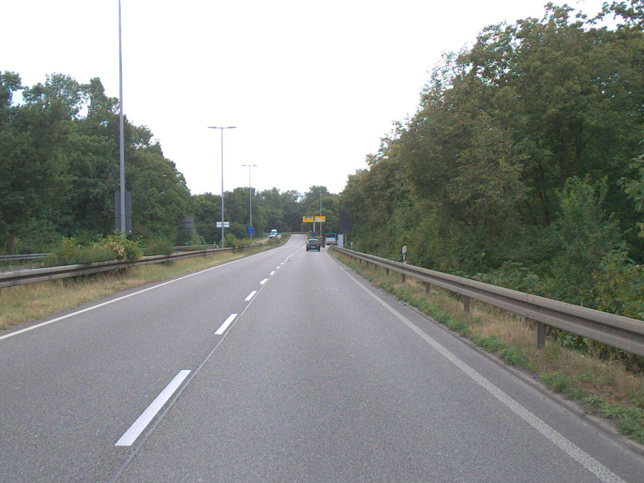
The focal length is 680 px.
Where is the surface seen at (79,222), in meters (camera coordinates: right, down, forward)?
(-27.24, -2.07, 75.49)

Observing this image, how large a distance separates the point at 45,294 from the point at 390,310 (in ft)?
26.3

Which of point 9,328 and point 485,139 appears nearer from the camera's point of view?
point 9,328

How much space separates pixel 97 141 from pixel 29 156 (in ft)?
93.9

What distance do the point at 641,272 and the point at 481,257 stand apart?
691 inches

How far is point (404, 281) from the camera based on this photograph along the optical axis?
68.6 ft

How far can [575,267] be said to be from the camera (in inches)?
640

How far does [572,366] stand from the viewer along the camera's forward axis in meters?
7.86

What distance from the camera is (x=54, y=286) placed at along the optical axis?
17.0 metres

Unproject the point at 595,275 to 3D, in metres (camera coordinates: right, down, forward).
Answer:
(6.03, 0.70, 15.07)

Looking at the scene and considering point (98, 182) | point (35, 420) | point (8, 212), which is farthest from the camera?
point (98, 182)

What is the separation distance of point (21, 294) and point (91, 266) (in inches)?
187

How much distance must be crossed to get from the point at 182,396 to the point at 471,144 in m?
23.0

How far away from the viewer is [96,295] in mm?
16666

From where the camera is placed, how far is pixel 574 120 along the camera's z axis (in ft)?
97.4

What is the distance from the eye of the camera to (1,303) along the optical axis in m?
13.4

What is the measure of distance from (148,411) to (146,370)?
1.94 meters

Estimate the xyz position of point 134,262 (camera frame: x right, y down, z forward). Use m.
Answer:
(-6.67, 0.72, 23.95)

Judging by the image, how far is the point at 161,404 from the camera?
6258 millimetres

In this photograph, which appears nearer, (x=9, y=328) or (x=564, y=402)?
(x=564, y=402)

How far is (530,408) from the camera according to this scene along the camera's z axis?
6330mm

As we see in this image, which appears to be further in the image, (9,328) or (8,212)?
(8,212)

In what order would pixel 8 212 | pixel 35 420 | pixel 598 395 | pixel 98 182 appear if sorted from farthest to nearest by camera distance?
1. pixel 98 182
2. pixel 8 212
3. pixel 598 395
4. pixel 35 420
